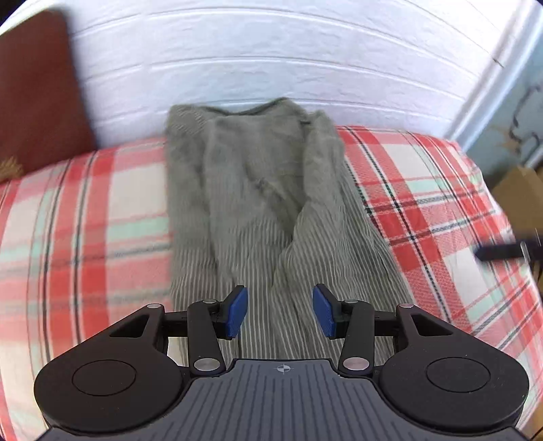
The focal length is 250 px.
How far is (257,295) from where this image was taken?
0.232 meters

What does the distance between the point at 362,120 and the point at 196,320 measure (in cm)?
47.1

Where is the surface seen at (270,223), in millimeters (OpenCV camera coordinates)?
(-9, -6, 277)

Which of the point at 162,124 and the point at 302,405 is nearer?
the point at 302,405

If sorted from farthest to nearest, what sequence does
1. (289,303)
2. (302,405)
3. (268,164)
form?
(268,164)
(289,303)
(302,405)

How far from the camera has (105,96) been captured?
24.7 cm

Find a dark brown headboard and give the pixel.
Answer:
(33, 84)

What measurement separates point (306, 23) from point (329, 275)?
325mm

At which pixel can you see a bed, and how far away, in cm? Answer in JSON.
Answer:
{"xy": [88, 217], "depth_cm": 24.5}

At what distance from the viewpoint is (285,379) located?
0.054m

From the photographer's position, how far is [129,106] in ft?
0.920

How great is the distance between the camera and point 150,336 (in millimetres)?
69

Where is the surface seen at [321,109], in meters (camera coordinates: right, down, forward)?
(0.074, -0.205, 0.395)

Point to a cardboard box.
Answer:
(523, 193)

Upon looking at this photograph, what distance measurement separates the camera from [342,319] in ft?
0.304

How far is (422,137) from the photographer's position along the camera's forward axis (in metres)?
0.418

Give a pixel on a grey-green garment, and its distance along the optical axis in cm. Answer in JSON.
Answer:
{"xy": [258, 210], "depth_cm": 28.3}

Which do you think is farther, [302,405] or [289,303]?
[289,303]

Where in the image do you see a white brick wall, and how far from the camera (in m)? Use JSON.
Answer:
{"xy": [271, 57], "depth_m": 0.294}

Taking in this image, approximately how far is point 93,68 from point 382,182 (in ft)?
1.396

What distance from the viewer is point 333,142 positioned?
1.121 ft

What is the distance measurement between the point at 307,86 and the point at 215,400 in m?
0.406
